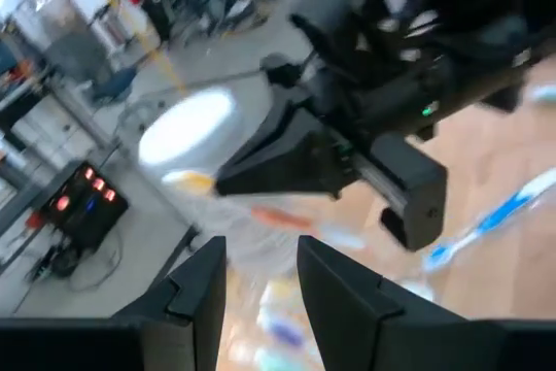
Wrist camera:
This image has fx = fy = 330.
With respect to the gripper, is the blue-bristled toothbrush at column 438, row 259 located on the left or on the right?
right
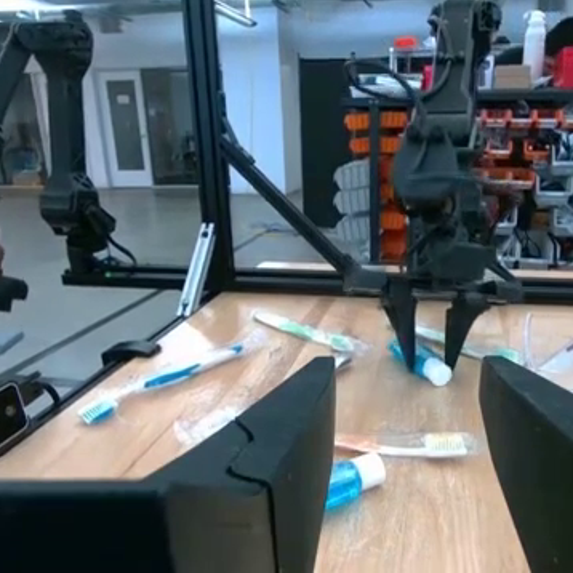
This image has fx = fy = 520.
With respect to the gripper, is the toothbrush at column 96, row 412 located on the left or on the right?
left
